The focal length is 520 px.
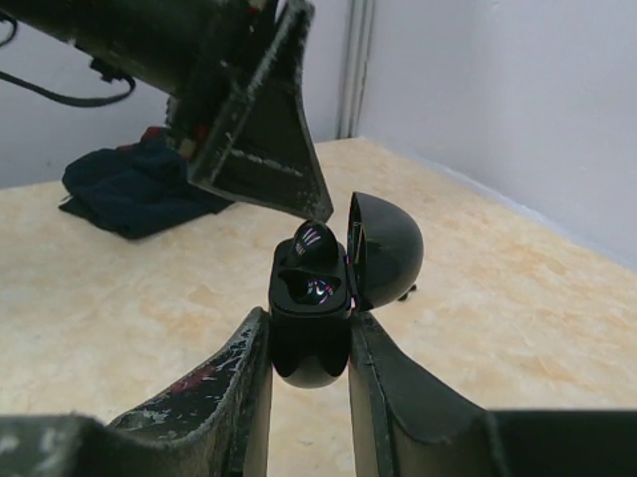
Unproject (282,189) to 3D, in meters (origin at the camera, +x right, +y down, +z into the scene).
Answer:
(-0.019, -0.026, 0.283)

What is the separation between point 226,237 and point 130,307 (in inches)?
6.09

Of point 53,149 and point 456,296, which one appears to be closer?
point 456,296

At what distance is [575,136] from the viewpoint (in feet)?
2.15

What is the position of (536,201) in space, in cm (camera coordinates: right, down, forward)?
(30.4, -5.2, 71.7)

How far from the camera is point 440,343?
46.1 cm

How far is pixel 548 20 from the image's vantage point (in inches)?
25.63

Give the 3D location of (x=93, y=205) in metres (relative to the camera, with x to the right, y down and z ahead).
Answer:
(-0.248, -0.037, 0.580)

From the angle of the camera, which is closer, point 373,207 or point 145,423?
point 145,423

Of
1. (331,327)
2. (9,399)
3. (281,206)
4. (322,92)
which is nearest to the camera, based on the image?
(331,327)

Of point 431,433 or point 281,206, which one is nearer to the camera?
point 431,433

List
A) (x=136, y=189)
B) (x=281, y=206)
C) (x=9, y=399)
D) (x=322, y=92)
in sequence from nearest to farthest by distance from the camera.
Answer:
(x=281, y=206) < (x=9, y=399) < (x=136, y=189) < (x=322, y=92)

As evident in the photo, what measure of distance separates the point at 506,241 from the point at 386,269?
0.56m

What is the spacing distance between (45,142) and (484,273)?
1.969 ft

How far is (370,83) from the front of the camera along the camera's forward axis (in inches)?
37.34

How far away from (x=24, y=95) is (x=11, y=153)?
0.265 ft

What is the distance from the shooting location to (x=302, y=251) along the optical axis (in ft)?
0.47

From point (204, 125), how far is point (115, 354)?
0.782 ft

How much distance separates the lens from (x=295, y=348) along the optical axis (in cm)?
12.2

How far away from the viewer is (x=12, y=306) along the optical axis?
45.8 centimetres

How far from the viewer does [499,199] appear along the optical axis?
2.479 ft

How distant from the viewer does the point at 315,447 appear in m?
0.35

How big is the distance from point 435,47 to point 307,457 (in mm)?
670
